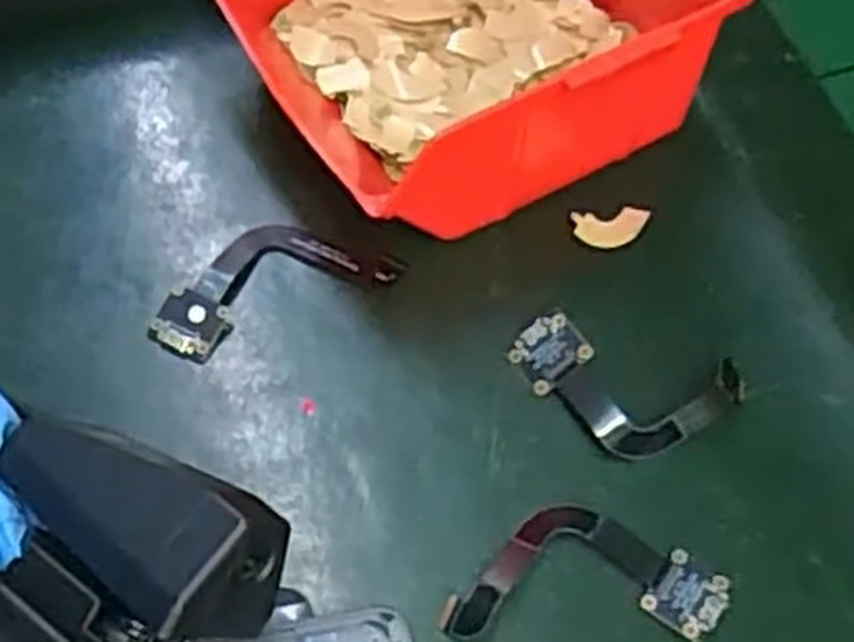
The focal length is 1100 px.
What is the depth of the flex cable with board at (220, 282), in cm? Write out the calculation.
Edges: (166, 348), (387, 255)
Real span ≈ 7.5 cm
Span in pixels = √((387 − 166)² + (348 − 255)²) = 240 px
Distance from the camera = focal length × real span ÷ span in pixels = 1100 × 7.5 ÷ 240 = 34.4 cm
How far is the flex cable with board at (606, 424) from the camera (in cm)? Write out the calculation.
Edges: (513, 341), (738, 405)
Real span ≈ 6.8 cm
Span in pixels = √((738 − 513)² + (405 − 341)²) = 234 px
Distance from the camera = focal length × real span ÷ span in pixels = 1100 × 6.8 ÷ 234 = 32.0 cm
